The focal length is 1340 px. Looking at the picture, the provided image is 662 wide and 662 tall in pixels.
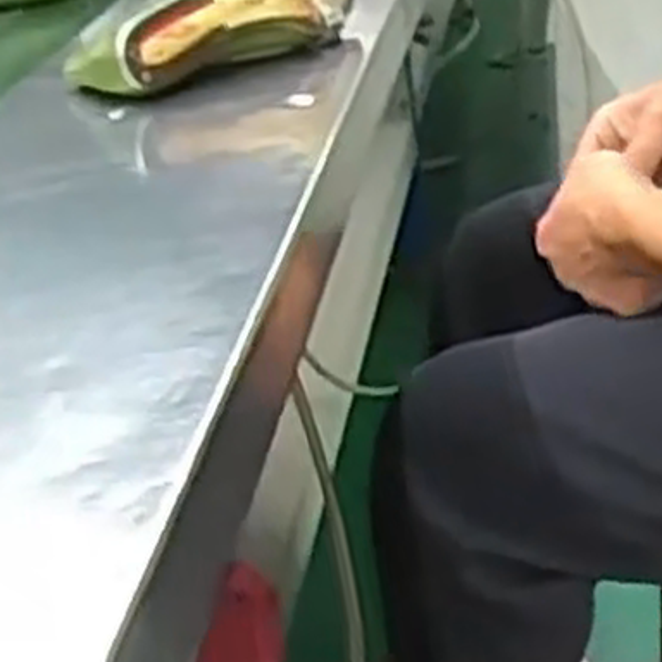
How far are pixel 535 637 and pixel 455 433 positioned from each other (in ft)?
0.603

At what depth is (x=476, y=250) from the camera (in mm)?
1144

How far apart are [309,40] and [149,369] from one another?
18.75 inches

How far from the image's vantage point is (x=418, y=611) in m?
0.884

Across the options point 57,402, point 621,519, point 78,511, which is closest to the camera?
point 78,511

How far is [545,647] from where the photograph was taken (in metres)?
0.905

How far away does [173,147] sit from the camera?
2.910 ft

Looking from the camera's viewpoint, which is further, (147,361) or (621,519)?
(621,519)

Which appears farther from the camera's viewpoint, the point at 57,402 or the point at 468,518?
the point at 468,518

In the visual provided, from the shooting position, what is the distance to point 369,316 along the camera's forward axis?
2237mm

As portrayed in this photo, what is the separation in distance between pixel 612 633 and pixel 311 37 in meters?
0.707

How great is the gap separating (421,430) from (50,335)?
0.290m

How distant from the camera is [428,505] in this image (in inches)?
32.68

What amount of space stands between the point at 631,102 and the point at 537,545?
338 millimetres

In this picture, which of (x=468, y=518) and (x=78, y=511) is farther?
(x=468, y=518)

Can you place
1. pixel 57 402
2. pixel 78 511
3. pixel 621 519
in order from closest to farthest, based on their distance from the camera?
pixel 78 511 → pixel 57 402 → pixel 621 519

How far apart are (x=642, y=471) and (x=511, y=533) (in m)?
0.096

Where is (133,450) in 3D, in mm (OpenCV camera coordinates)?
(-73, 45, 500)

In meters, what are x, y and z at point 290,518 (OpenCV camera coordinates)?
(-0.042, 0.197, 1.405)

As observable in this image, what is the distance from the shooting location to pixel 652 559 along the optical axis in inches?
33.73

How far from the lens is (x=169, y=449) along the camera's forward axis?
49.6cm

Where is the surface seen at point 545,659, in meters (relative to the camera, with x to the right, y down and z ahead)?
(0.149, 0.229, 0.914)

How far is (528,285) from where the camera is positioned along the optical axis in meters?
1.152
